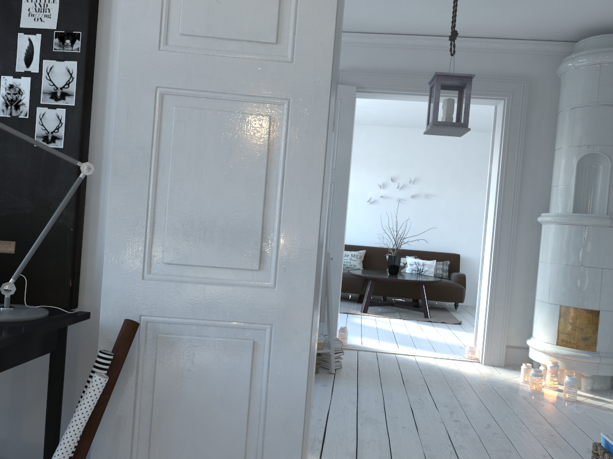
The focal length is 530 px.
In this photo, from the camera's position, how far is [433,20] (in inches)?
168

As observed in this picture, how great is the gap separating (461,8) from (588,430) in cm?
304

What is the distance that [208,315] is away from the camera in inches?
66.2

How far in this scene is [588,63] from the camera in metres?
4.07

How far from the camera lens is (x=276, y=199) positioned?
169 cm

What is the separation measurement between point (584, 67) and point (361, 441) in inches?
131

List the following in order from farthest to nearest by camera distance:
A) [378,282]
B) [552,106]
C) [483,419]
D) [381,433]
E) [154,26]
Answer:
[378,282] > [552,106] > [483,419] > [381,433] > [154,26]

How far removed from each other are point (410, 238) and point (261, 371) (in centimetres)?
720

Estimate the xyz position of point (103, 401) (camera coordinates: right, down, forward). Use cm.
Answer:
(-60, 48, 156)

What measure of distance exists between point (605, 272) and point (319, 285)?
295 cm

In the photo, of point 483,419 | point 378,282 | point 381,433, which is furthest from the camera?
point 378,282

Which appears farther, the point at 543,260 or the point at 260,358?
the point at 543,260

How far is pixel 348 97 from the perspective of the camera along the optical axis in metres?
4.66

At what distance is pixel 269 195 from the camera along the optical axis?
5.54 feet

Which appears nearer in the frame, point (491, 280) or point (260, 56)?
point (260, 56)

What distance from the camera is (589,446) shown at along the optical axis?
2930 millimetres

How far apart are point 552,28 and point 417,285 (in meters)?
4.20

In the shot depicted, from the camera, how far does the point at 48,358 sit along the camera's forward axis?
1871 millimetres

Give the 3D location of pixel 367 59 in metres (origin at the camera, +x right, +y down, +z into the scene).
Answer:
(0.55, -1.61, 4.74)

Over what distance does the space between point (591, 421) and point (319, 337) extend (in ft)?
6.13

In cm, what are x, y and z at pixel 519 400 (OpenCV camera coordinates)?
(148, 112, 368)

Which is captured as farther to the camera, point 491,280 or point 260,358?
point 491,280

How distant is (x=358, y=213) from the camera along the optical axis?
344 inches
